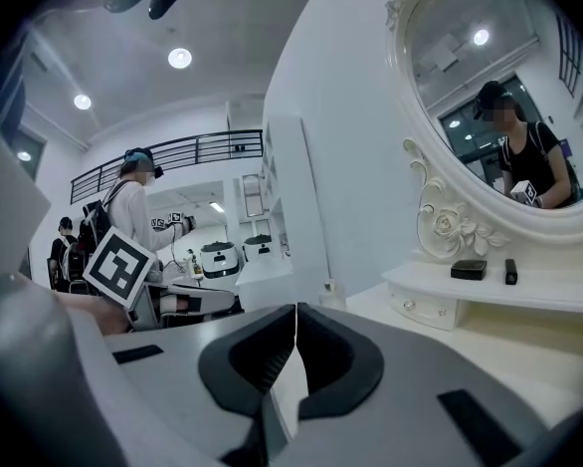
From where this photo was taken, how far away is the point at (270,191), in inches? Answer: 62 in
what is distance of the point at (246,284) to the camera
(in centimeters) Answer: 85 cm
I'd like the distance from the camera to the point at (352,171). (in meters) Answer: 0.60 m
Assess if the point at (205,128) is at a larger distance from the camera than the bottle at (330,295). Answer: yes
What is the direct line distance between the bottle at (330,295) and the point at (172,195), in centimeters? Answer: 404 cm
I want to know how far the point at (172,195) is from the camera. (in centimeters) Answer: 297 cm
